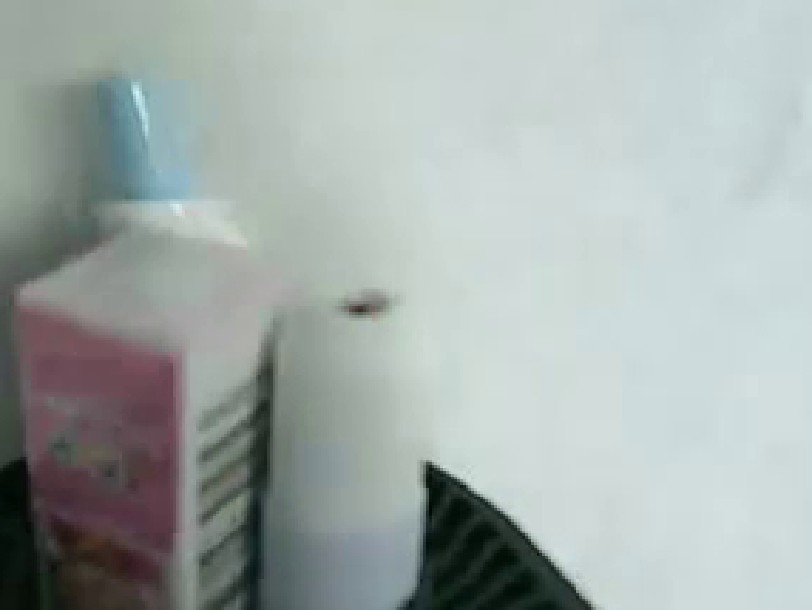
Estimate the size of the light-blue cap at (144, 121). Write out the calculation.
Physical size ≈ 1.1 cm
Opposite edges: (140, 80), (153, 198)
Size in the image = √((153 - 140)² + (198 - 80)²) = 119 px
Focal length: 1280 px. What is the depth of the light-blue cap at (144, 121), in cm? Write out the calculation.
Depth = focal length × physical size / size in the image = 1280 × 1.1 / 119 = 11.8 cm
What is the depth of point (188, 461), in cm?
10.0
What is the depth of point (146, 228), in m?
0.122
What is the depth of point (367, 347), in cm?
10.5
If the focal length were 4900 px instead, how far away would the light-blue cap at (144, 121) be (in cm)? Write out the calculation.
Depth = focal length × physical size / size in the image = 4900 × 1.1 / 119 = 45.3 cm
